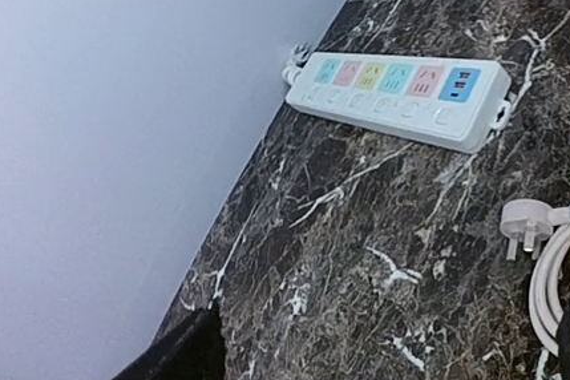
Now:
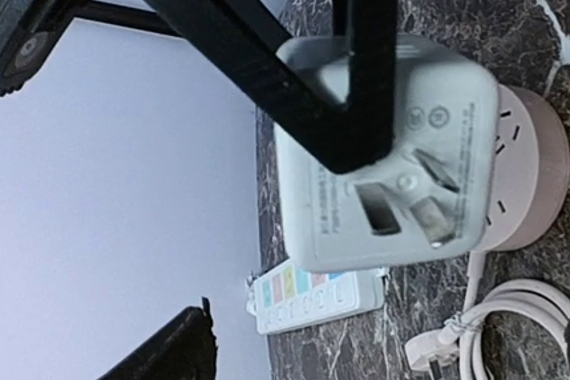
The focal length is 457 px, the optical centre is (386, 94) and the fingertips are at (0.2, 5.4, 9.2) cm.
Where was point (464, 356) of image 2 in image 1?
[557, 243]
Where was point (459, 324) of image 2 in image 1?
out of view
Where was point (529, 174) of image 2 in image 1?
out of view
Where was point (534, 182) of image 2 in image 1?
out of view
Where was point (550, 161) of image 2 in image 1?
out of view
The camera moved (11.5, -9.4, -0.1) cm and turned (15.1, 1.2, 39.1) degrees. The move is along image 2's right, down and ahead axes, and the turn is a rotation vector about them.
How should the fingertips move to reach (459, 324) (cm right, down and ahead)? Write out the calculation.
Match in image 1: out of view, so can't triangulate
Depth ≈ 24.9 cm
Right of the camera ≈ 4.4 cm
Down from the camera ≈ 13.9 cm
From the fingertips = (right, down, depth) − fingertips = (4.4, 13.9, 24.9) − (0.2, 5.4, 9.2) = (4.2, 8.5, 15.7) cm
Would closing now pinch that exact spot? no
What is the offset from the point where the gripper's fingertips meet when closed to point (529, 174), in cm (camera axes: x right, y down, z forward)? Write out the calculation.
Match in image 1: out of view, so can't triangulate
Depth ≈ 22.2 cm
Right of the camera ≈ 7.3 cm
Down from the camera ≈ 4.1 cm
From the fingertips = (right, down, depth) − fingertips = (7.3, 4.1, 22.2) − (0.2, 5.4, 9.2) = (7.1, -1.3, 13.0) cm
Would closing now pinch that exact spot? no
